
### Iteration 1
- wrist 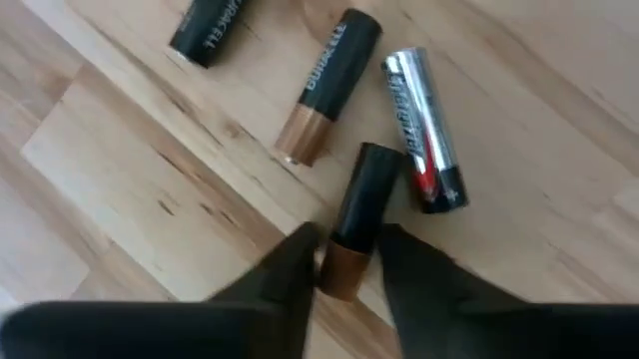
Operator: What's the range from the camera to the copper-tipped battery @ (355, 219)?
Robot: 3.3 inches
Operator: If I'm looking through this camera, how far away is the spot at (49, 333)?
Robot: 1.4 inches

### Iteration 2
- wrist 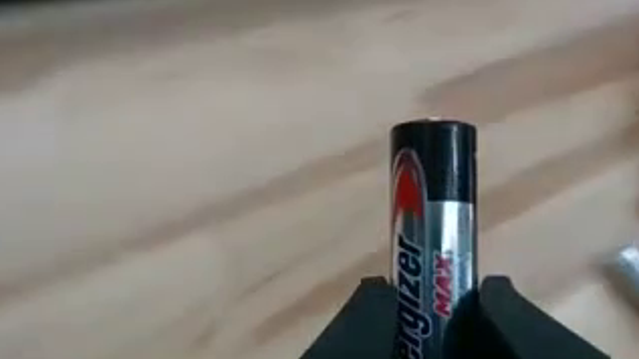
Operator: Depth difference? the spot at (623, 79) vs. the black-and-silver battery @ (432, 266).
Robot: 10.7 inches

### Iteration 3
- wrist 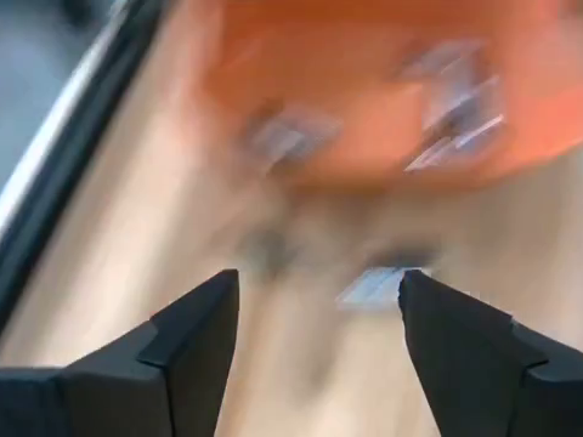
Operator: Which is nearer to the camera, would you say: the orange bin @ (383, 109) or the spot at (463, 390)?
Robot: the spot at (463, 390)
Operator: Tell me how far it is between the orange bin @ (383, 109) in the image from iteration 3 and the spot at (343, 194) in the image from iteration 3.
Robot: 2.7 inches
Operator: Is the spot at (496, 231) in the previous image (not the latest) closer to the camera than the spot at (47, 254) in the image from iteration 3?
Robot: no
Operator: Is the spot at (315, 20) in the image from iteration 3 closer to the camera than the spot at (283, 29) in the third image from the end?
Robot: no
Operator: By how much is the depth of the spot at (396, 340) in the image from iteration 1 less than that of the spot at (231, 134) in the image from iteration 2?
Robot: 5.9 inches
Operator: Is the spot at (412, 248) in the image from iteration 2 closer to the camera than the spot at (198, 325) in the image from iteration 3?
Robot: no
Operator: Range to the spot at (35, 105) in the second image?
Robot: 8.7 inches
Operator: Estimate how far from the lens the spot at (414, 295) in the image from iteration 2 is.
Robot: 3.7 inches
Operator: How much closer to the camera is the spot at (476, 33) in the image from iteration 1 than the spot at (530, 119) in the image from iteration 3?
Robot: 6.0 inches
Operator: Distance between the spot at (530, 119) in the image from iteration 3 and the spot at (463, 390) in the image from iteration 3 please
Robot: 8.7 inches
